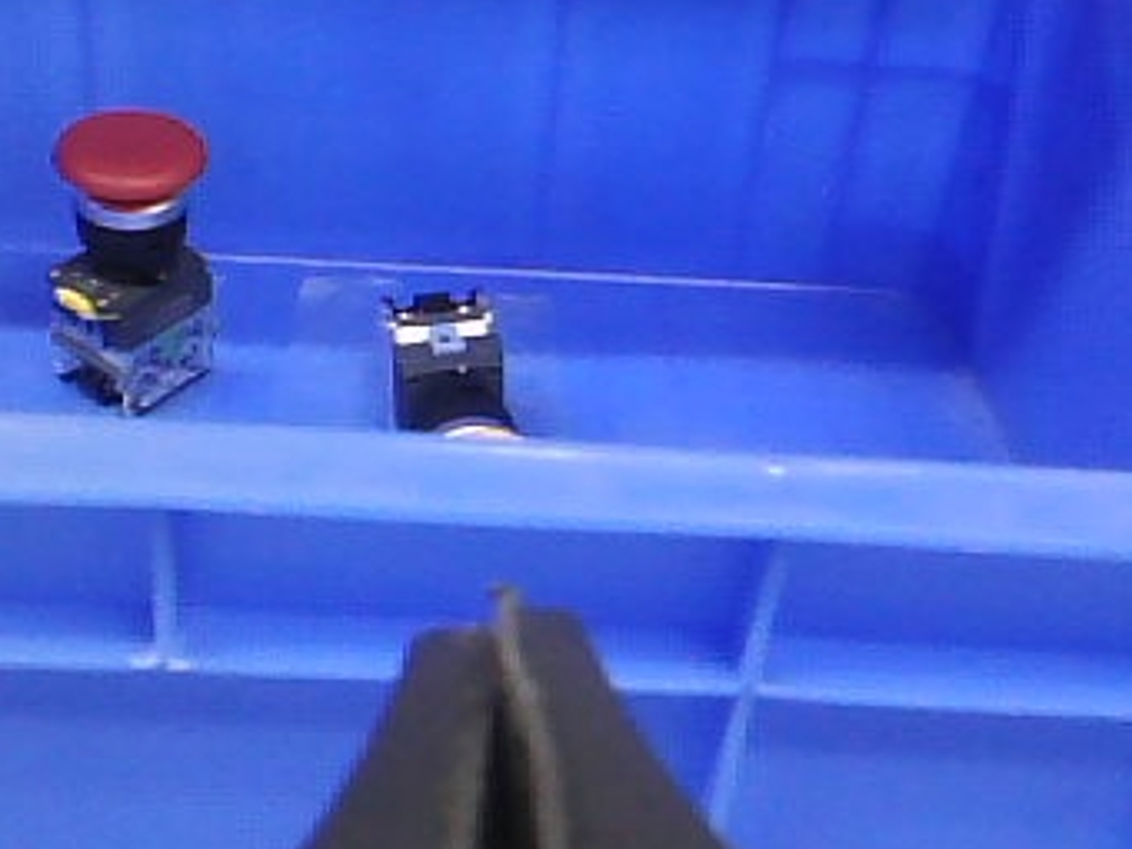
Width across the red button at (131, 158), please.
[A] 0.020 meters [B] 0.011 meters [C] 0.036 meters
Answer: [C]
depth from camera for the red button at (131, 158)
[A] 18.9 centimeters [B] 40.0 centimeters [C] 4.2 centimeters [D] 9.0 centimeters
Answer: [B]
